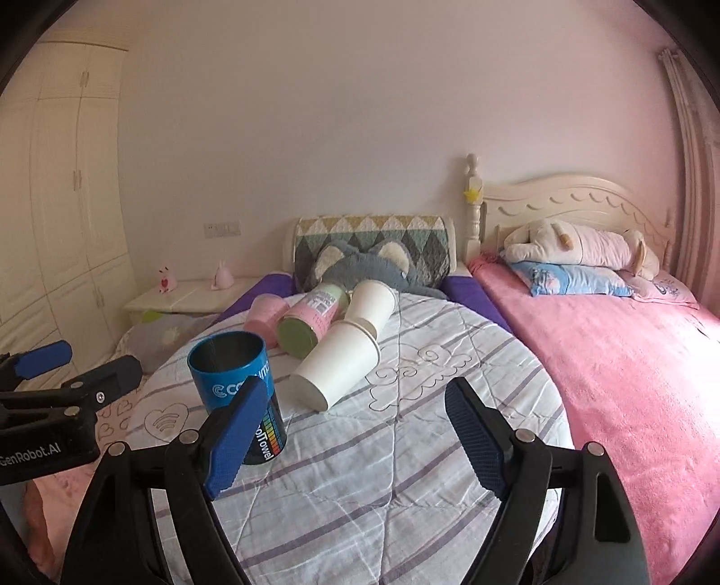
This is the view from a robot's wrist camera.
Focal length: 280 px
To carry the paper cup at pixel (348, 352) over to the plush toy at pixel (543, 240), should the arm head toward the left side of the frame?
A: yes B: no
Answer: B
In the camera image, which one lacks the other on its right side: the paper cup or the plush toy?
A: the paper cup B: the plush toy
Answer: B
With equal real widths, which would appear narrower in the image: the paper cup or the plush toy?
A: the plush toy B: the paper cup
Answer: A
Switching sharp focus from the plush toy to the paper cup, should the focus distance move farther or nearer?
A: farther B: nearer
Answer: B
